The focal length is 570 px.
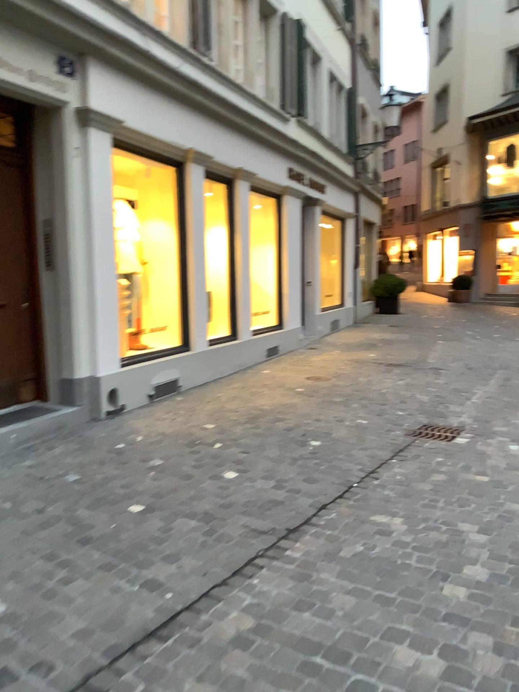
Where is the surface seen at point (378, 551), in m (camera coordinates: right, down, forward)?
(0.59, 1.04, 2.79)

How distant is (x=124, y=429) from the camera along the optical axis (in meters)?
4.87

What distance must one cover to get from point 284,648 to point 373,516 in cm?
126

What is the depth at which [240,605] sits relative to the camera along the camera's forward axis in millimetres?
2373

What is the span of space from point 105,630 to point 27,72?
13.0ft

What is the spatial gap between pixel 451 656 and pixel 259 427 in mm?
3087

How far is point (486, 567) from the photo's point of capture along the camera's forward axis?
2.57 m

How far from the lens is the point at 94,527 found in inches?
121

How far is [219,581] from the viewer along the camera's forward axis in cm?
257

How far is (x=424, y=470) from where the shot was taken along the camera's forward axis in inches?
154

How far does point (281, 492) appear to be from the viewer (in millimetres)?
3594

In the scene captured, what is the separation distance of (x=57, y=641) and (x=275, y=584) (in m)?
0.92

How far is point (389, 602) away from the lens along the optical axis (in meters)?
2.34

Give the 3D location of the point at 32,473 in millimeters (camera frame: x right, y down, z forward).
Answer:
(-1531, 912, 3861)

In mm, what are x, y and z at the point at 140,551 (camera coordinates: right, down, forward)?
(-584, 1056, 2826)

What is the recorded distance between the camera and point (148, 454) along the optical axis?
168 inches
